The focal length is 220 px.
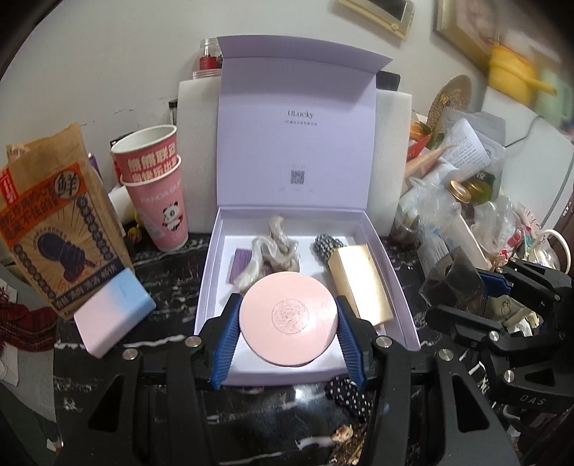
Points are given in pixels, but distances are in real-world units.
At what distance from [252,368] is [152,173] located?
247 mm

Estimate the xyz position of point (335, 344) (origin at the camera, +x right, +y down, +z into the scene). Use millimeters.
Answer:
(58, 120, 235)

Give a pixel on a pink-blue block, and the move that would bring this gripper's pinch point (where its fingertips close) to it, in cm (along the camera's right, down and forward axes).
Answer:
(115, 312), offset (-20.7, 5.0, 6.7)

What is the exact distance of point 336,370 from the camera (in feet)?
0.566

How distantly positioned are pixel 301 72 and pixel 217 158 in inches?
6.76

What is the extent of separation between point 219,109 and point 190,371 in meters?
0.299

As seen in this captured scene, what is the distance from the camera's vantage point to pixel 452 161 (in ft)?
1.149

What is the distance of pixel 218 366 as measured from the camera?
0.229 feet

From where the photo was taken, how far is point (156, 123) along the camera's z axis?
0.370 m

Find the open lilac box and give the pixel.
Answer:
[378, 258]

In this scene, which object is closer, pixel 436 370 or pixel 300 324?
pixel 436 370

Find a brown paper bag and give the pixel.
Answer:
[54, 222]

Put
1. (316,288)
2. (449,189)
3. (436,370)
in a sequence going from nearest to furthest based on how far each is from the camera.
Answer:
(436,370) → (316,288) → (449,189)

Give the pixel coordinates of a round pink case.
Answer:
[289, 319]

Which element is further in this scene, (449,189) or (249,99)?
(449,189)

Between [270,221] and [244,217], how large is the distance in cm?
4.5

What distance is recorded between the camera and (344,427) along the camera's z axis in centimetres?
15.9

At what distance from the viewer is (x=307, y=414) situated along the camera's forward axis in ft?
0.582

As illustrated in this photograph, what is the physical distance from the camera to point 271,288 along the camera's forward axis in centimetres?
11.2

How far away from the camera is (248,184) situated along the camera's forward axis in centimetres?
29.5

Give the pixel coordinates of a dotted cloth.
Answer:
[350, 394]

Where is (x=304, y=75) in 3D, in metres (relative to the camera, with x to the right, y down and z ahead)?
(0.025, -0.231, 0.240)

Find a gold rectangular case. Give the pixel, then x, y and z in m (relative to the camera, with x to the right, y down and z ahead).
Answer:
(362, 283), at (0.089, 0.048, 0.240)
